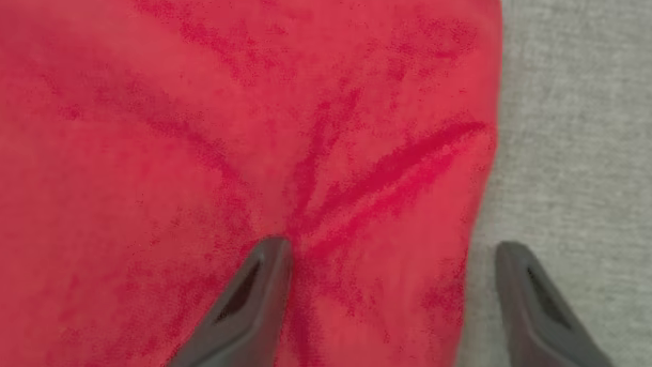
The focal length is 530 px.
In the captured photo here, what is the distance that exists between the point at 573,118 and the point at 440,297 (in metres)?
0.05

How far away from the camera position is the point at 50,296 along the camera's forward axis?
0.12 meters

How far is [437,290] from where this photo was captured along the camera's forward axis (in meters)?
0.10

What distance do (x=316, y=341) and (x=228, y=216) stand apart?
0.111ft

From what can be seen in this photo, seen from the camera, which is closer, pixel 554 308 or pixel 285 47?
pixel 554 308

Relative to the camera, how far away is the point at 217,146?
0.12 m

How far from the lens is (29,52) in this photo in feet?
0.43

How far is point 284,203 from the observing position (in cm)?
11.5

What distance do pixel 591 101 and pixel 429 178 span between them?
42mm

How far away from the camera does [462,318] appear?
0.327 ft

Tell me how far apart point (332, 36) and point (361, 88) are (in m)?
0.01

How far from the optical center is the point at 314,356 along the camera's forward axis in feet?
0.33

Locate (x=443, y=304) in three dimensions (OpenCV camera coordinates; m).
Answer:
(0.023, 0.024, 0.099)

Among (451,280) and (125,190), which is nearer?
(451,280)

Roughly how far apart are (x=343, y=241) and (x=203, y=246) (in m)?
0.03

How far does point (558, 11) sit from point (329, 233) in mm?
79

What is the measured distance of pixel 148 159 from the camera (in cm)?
12.3

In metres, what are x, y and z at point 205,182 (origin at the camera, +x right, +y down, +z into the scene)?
(-0.026, 0.000, 0.119)

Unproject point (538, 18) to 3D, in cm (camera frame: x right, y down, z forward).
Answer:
(5.2, -4.1, 12.6)

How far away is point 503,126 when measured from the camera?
115 millimetres
